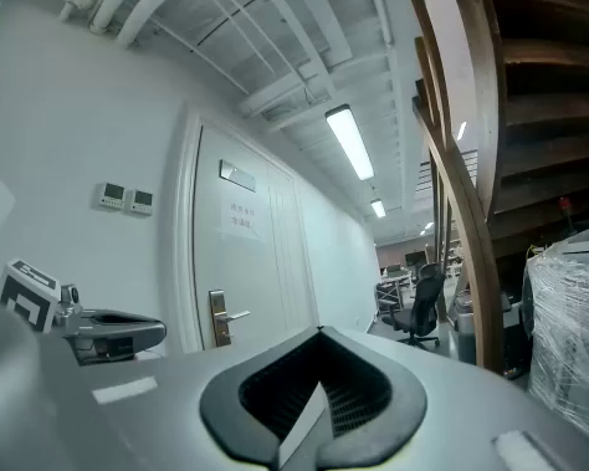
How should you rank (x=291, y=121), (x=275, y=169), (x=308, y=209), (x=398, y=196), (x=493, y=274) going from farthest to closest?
(x=398, y=196), (x=308, y=209), (x=275, y=169), (x=291, y=121), (x=493, y=274)

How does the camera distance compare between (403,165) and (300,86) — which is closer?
(300,86)

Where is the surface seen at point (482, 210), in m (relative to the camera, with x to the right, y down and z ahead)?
(0.989, -0.145, 0.692)

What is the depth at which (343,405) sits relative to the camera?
73 millimetres

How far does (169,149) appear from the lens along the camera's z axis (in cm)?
69.1

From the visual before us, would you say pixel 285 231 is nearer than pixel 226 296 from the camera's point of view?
No

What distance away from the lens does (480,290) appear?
2.164 feet

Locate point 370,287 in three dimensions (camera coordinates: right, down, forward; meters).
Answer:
(1.293, 0.900, 2.938)

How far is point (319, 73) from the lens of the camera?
0.845m

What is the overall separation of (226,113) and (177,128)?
0.401 meters

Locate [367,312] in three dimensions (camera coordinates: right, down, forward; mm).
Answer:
(1028, 1121, 2427)

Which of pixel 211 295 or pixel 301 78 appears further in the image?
pixel 301 78

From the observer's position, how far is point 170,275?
61.1 cm

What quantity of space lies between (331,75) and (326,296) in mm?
1687

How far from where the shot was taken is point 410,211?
2.891 m

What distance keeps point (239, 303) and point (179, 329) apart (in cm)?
29.7

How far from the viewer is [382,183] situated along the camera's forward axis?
2616mm

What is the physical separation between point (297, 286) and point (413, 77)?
1.571m

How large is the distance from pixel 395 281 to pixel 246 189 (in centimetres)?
306.9

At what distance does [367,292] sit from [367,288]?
59mm

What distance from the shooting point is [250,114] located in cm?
112.4

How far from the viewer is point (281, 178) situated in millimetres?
1397

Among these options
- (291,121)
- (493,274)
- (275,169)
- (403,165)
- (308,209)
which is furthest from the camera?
(403,165)
